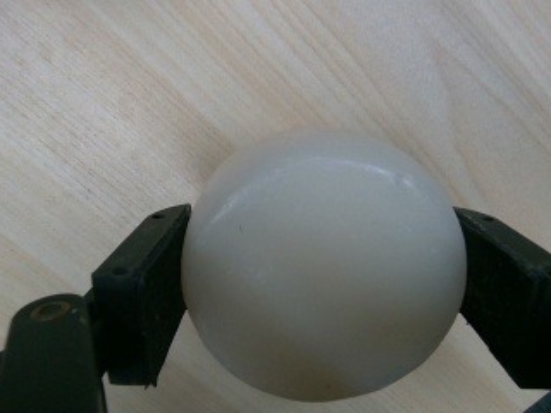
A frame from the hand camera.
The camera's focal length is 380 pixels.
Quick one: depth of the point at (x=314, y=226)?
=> Approximately 2.9 in.
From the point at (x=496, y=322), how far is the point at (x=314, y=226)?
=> Approximately 1.7 in.
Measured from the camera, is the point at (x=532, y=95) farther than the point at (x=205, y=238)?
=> Yes.
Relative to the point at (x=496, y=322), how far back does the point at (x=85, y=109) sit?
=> Approximately 2.0 in.
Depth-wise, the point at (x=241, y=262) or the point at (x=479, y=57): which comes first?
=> The point at (x=241, y=262).
